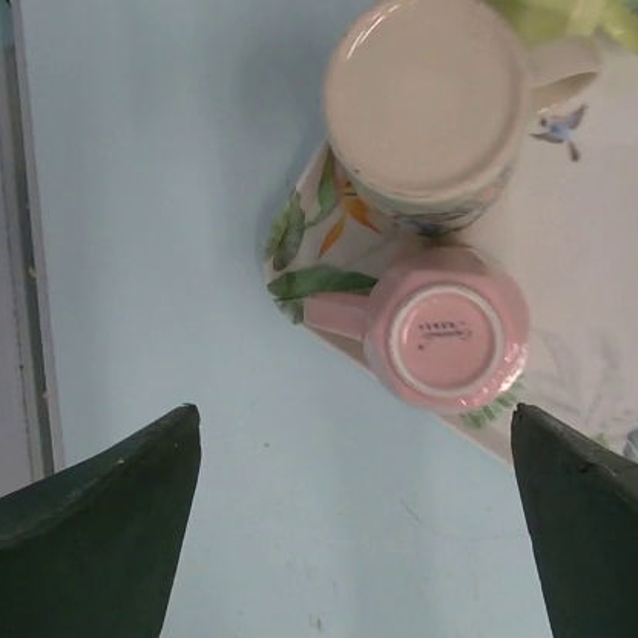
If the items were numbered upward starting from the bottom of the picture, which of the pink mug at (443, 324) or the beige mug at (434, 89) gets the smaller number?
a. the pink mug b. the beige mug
a.

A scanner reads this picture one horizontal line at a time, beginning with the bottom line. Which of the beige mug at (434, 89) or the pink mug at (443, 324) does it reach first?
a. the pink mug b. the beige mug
a.

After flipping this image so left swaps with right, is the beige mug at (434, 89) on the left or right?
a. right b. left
b.

